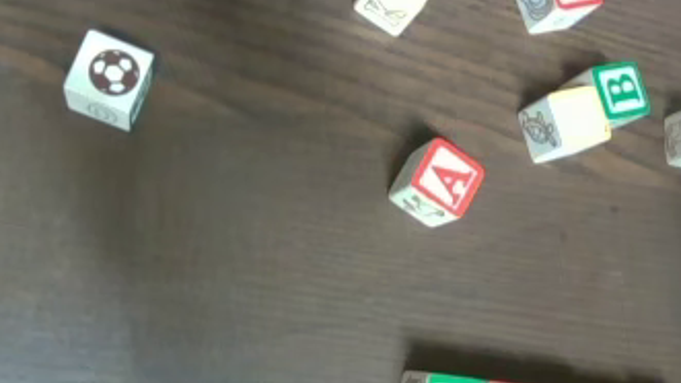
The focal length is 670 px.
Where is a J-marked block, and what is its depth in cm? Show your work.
Location: (108, 87)
Opposite edges: (73, 66), (144, 94)
Apparent size = √((144 − 73)² + (94 − 66)²) = 76 px
True size ≈ 3.2 cm
Distance = focal length × true size / apparent size = 670 × 3.2 / 76 = 28.2 cm
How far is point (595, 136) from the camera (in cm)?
34.3
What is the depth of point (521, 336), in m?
0.344
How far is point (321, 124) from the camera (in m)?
0.342
